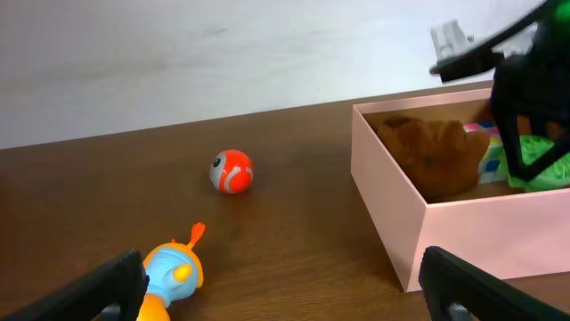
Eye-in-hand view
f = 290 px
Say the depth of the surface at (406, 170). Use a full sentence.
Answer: The estimated depth of the surface at (406, 170) from the camera is 32.4 cm.
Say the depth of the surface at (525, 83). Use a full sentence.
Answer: The estimated depth of the surface at (525, 83) from the camera is 20.6 cm.
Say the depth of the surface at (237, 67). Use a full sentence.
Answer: The estimated depth of the surface at (237, 67) from the camera is 57.4 cm.
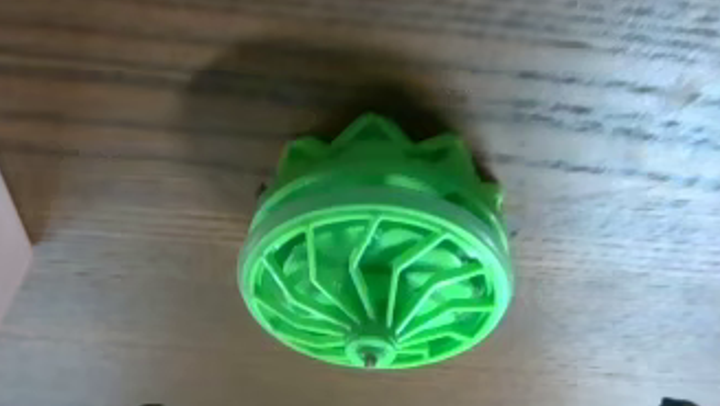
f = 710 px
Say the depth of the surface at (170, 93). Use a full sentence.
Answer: The estimated depth of the surface at (170, 93) from the camera is 13.5 cm.
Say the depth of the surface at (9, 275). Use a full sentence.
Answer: The estimated depth of the surface at (9, 275) from the camera is 15.8 cm.
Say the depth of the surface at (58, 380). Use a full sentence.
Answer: The estimated depth of the surface at (58, 380) from the camera is 21.1 cm.
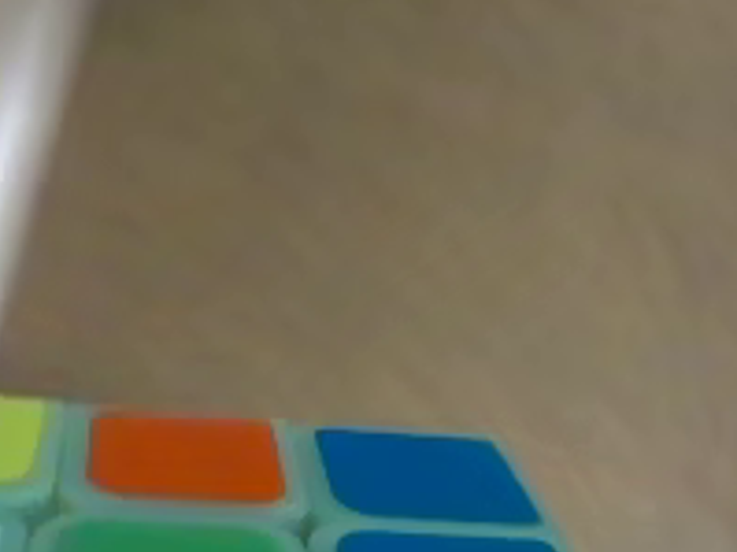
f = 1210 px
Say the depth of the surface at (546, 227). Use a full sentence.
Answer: The estimated depth of the surface at (546, 227) from the camera is 29.3 cm.
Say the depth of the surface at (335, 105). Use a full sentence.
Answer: The estimated depth of the surface at (335, 105) from the camera is 30.0 cm.
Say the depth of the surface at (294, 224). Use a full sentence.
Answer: The estimated depth of the surface at (294, 224) from the camera is 29.7 cm.
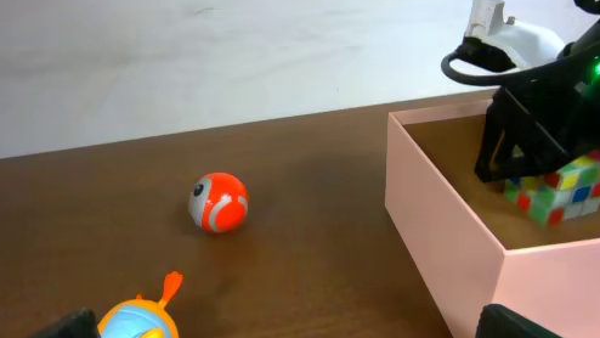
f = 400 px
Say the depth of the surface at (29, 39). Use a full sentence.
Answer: The estimated depth of the surface at (29, 39) from the camera is 53.1 cm.
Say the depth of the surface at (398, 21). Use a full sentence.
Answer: The estimated depth of the surface at (398, 21) from the camera is 58.9 cm.
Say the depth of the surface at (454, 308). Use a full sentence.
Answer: The estimated depth of the surface at (454, 308) from the camera is 26.4 cm.
